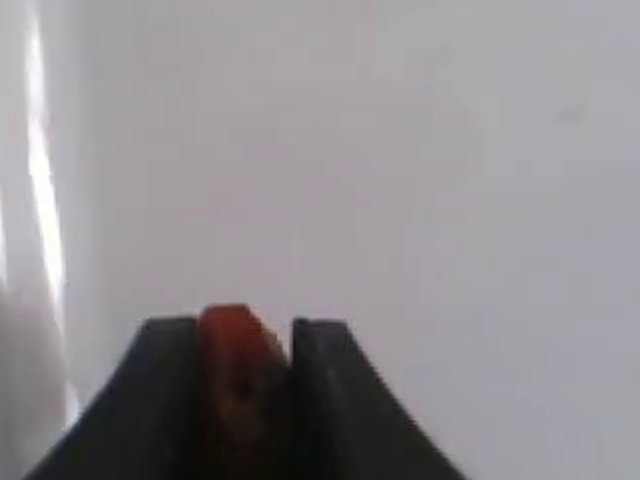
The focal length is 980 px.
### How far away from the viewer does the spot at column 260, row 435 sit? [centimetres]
10.4

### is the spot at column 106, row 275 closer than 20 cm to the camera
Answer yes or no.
yes

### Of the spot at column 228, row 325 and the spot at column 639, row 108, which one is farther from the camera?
spot at column 639, row 108

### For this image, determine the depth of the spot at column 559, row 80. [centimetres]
14.5

